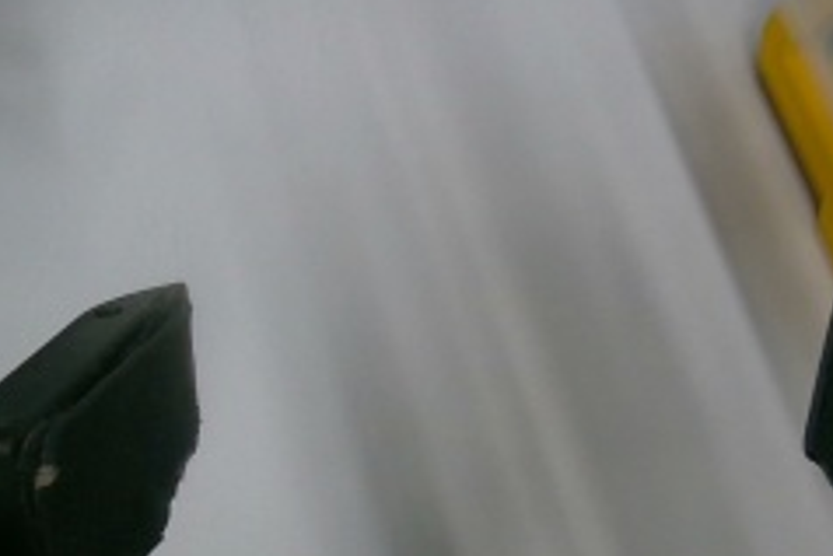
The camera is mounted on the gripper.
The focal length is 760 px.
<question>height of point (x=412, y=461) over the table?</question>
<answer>0mm.</answer>
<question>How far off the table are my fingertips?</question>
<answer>130mm.</answer>
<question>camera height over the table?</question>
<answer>237mm.</answer>
